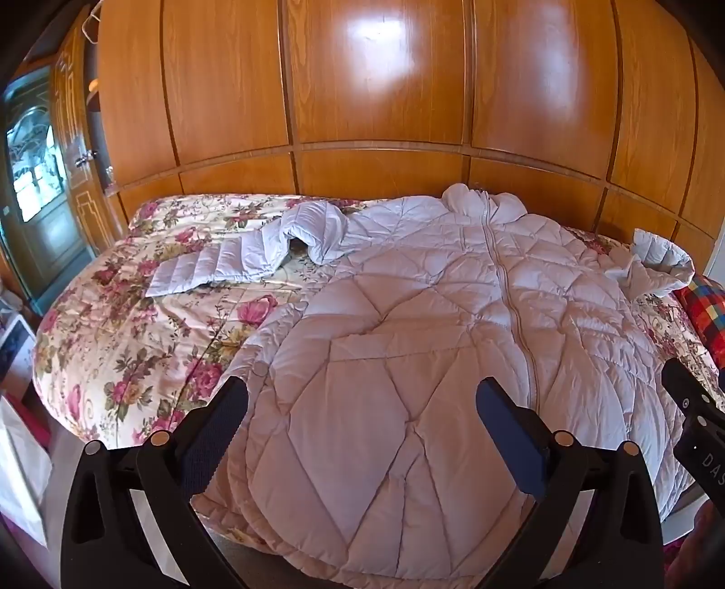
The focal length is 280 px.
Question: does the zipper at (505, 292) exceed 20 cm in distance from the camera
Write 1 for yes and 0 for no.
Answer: 1

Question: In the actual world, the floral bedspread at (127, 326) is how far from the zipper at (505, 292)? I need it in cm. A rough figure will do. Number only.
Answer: 55

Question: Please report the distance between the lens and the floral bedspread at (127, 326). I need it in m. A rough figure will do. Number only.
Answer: 0.32

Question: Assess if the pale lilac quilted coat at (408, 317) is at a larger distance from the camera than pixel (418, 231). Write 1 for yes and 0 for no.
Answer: 0

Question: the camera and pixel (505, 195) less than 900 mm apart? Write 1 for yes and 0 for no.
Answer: 1

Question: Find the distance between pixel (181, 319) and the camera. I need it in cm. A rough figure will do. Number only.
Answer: 33

